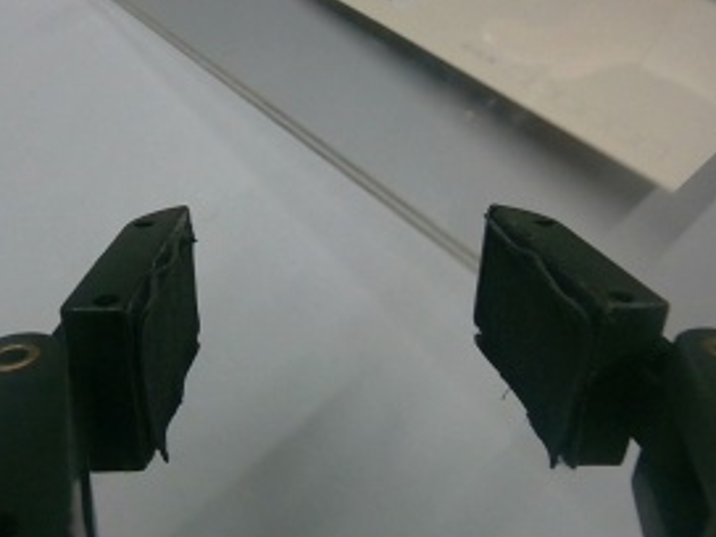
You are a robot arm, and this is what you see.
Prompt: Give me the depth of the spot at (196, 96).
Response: 20.0 cm

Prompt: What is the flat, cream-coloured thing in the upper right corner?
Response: A cream-coloured flat panel or board

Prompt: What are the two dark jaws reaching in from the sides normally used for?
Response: They are used for gripping and holding objects.

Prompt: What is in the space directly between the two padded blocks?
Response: Only a pale, empty surface with a thin line across part of it is between them.

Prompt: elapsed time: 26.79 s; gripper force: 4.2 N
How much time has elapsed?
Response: 26.79 s

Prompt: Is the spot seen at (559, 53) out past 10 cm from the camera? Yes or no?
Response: yes

